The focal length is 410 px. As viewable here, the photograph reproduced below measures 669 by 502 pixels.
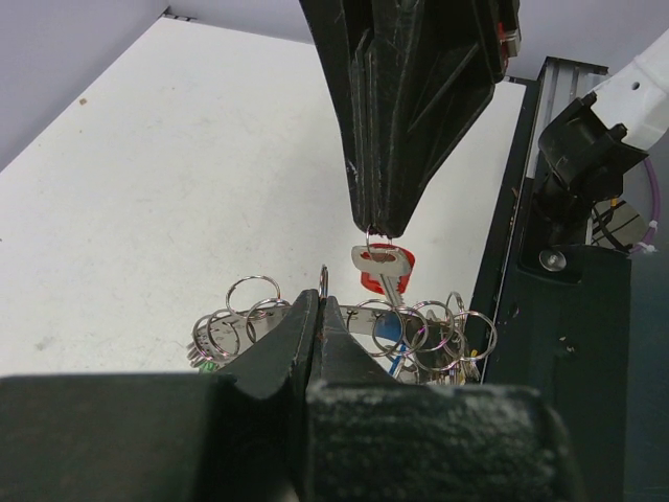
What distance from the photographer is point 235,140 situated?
620mm

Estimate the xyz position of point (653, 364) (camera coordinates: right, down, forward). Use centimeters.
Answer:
(33.4, 11.3, 42.1)

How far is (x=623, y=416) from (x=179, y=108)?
0.719m

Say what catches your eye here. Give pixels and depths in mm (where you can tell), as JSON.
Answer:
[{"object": "keyring", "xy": [418, 320]}, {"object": "red-headed key", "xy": [387, 270], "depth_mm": 169}]

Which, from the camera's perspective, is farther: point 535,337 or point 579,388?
point 535,337

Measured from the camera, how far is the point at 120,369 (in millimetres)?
450

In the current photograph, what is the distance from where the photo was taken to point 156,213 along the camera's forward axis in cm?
55.8

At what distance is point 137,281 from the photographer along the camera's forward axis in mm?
506

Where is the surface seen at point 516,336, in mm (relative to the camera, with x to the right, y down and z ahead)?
(201, 87, 445)

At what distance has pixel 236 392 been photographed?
4.0cm

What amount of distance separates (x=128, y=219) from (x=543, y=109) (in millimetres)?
626

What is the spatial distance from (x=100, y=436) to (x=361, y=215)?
0.436 feet

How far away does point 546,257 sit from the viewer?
0.481 meters

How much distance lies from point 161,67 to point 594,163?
694mm

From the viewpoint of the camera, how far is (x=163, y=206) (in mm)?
564

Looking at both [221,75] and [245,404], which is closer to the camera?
[245,404]

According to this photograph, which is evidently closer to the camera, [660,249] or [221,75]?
[660,249]

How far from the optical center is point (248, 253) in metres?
0.517
